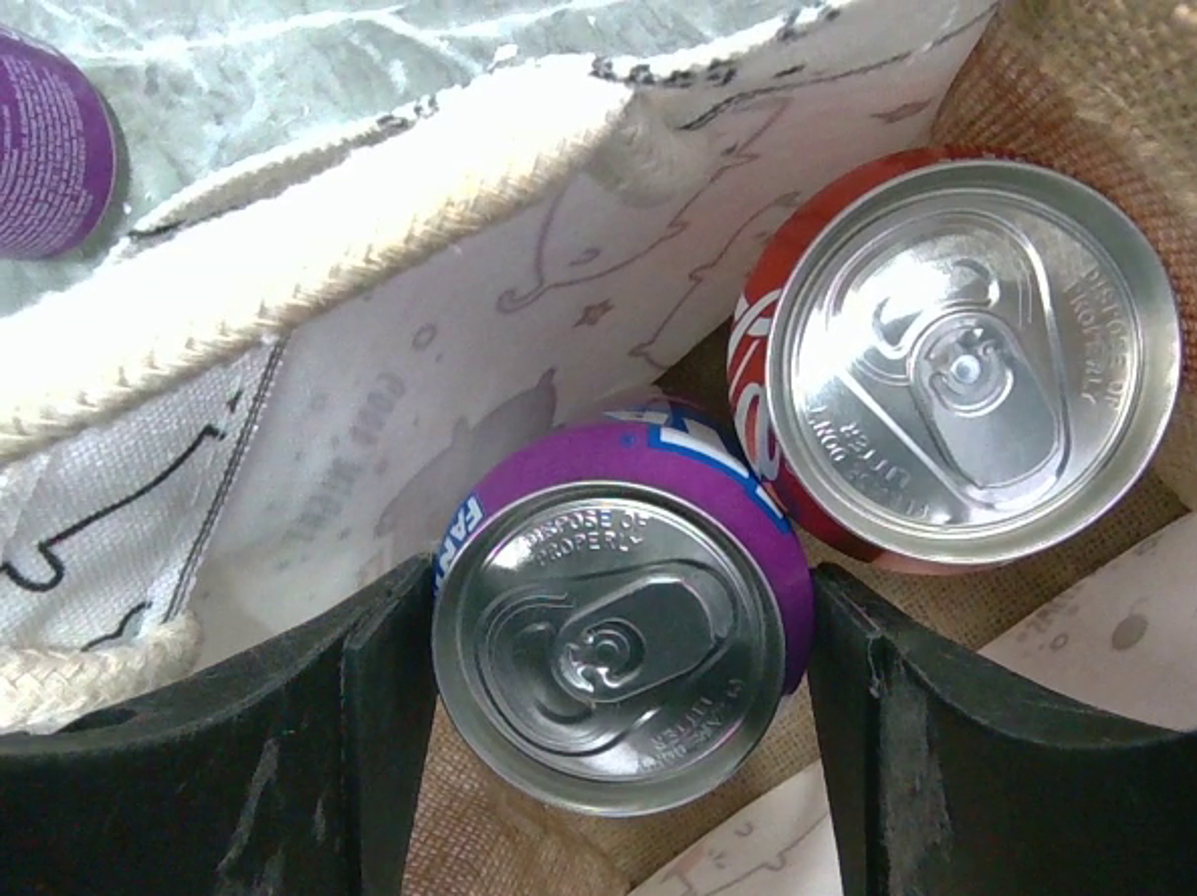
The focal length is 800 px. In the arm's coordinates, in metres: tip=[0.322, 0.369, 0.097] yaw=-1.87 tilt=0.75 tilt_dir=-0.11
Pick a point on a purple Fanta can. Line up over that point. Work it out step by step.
Purple Fanta can: pixel (620, 640)
Where the gripper would land: (644, 568)
Gap right in the picture ≈ 0.003 m
Gap up in the picture ≈ -0.001 m
Picture right, in the arm's axes = (cos(yaw), sin(yaw)) = (cos(-1.87), sin(-1.87)) = (-0.295, -0.956)
Picture up, in the arm's axes = (-sin(yaw), cos(yaw)) = (0.956, -0.295)
Move = gap right × picture right + gap up × picture up = 0.003 × (-0.295, -0.956) + (-0.001) × (0.956, -0.295) = (-0.002, -0.003) m
New position = tip + move = (0.322, 0.369) + (-0.002, -0.003) = (0.320, 0.366) m
Length of the move = √((-0.002)² + (-0.003)²) = 0.004 m
Already lined up (within 0.02 m)? 0.004 < 0.02, so yes
